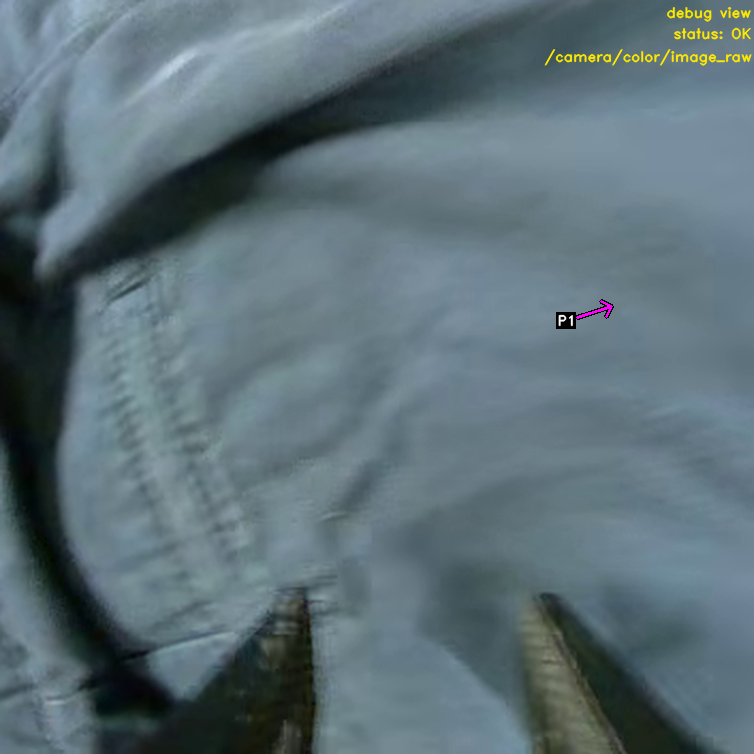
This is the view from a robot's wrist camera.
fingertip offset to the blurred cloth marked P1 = 0.033 metres to the right, 0.028 metres up, 0.049 metres forward.
